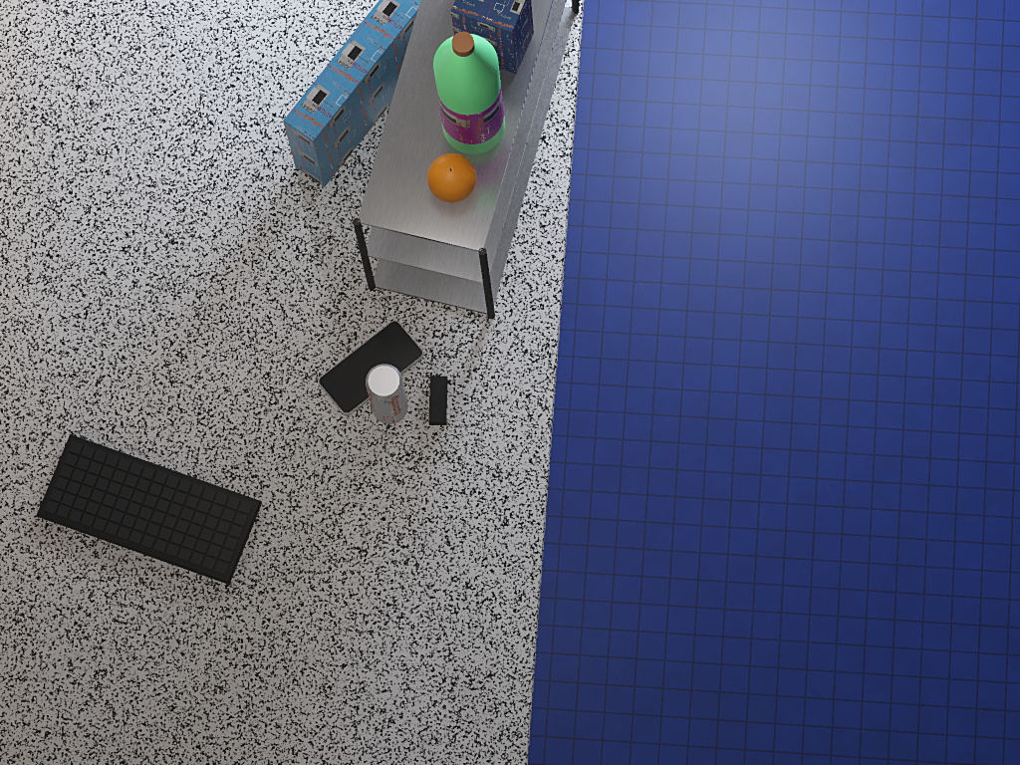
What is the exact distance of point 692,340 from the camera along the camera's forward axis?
244.74 inches

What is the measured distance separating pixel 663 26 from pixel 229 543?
1445mm

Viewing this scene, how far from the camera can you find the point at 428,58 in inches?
209.47

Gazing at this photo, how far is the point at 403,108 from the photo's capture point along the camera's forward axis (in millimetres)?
5300

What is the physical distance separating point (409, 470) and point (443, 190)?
466 mm

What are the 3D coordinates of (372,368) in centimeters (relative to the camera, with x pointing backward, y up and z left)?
(-548.7, 2.1, 20.2)

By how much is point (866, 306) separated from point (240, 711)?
143.5 cm

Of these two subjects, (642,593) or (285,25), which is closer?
(285,25)

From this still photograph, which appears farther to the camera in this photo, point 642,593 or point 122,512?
point 642,593

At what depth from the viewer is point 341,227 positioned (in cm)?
556.1

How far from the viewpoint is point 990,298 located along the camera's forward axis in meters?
6.218

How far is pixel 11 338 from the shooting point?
18.144ft

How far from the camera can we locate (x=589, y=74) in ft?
20.866

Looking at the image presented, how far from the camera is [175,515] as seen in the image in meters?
5.425

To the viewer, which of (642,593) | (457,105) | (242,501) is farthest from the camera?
(642,593)

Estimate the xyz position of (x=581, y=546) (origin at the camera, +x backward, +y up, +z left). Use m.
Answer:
(-6.122, -0.267, -0.116)

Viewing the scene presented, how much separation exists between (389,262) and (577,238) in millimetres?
797
